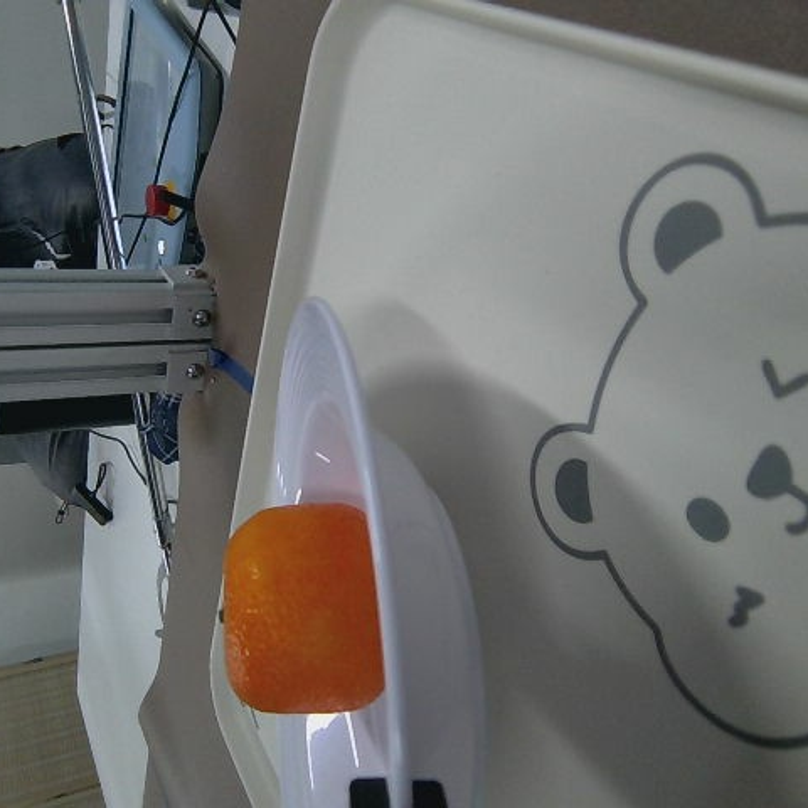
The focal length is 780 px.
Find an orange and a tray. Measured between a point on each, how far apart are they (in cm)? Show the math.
Orange: pixel (300, 608), depth ≈ 20.2 cm
Tray: pixel (549, 221), depth ≈ 20.7 cm
Difference in the image plane ≈ 12.1 cm
Depth difference = 20.7 − 20.2 = 0.5 cm
Distance = √(difference in the image plane² + depth difference²) = √(12.1² + 0.5²) = 12.1 cm
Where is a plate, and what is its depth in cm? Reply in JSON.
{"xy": [423, 574], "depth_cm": 16.8}
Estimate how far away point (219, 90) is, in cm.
63.2
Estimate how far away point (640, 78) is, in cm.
17.9
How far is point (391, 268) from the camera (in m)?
0.28
